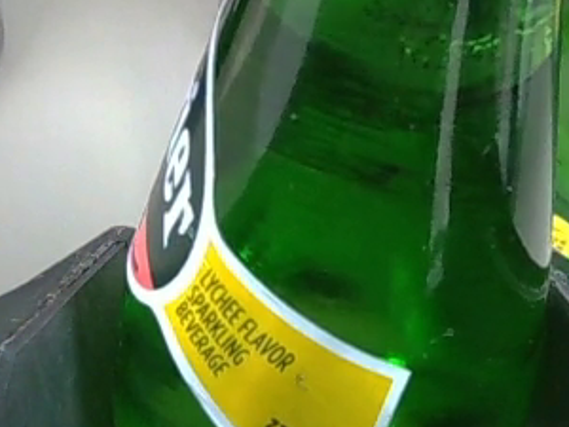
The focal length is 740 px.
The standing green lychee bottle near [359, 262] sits 8.3 centimeters from the camera.
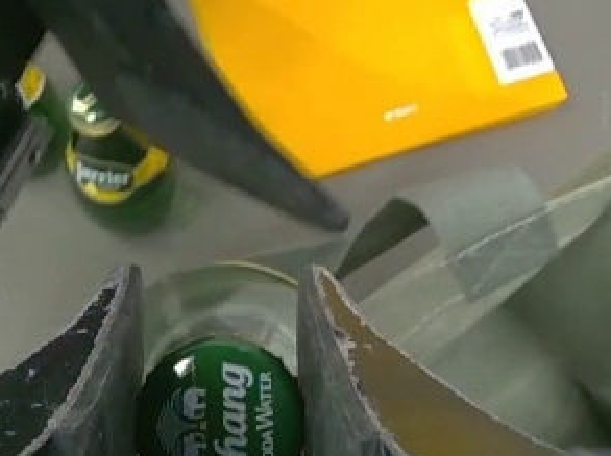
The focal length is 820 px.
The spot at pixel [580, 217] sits 30.2 centimeters from the camera.
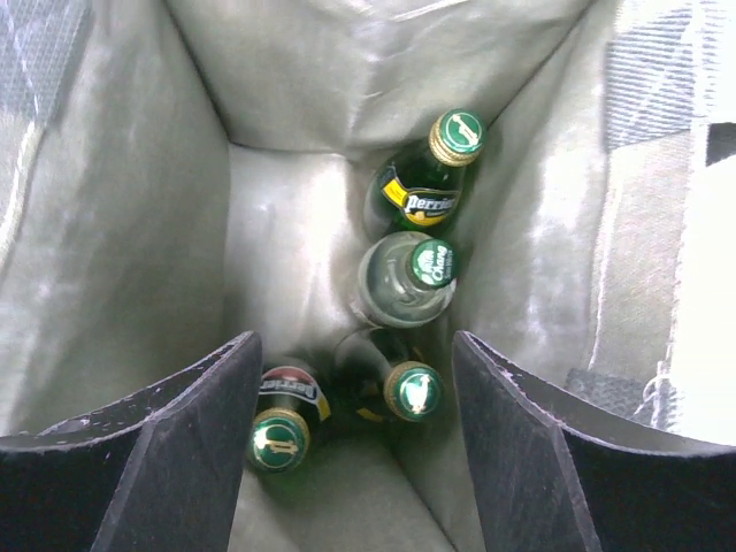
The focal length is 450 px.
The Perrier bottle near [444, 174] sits 26.6 centimeters from the camera.
